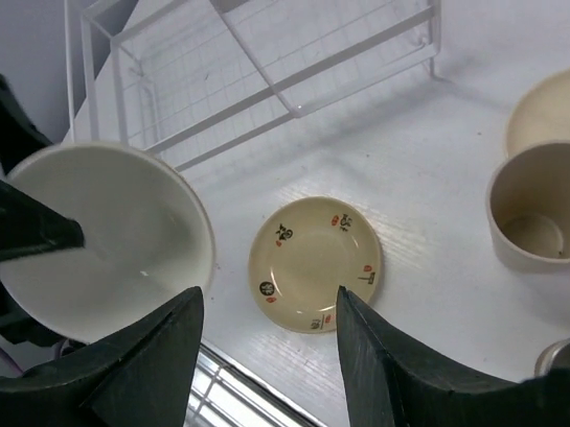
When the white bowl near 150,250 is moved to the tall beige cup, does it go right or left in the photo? Right
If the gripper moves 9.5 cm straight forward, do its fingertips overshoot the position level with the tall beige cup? No
